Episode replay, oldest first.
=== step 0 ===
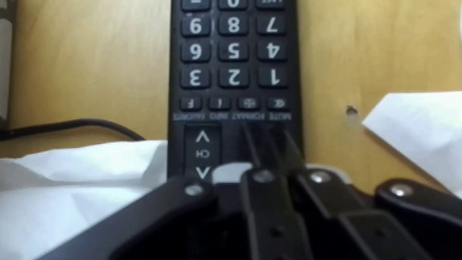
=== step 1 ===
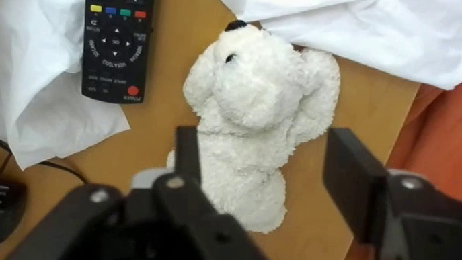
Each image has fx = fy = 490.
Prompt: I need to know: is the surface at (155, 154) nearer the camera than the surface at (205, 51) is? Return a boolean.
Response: false

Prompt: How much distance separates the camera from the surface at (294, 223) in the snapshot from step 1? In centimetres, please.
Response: around 48.0 cm

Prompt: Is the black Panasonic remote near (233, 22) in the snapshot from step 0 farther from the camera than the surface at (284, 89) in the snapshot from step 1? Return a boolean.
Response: false

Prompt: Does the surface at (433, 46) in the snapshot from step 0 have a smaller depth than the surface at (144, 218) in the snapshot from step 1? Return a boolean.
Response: false

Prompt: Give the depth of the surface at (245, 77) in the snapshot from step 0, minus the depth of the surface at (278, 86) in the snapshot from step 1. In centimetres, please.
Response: -14.4 cm

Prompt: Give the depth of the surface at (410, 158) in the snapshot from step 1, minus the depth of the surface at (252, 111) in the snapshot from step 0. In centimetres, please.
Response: 47.1 cm

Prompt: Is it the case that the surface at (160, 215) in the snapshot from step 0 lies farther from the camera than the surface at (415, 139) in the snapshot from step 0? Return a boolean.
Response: false

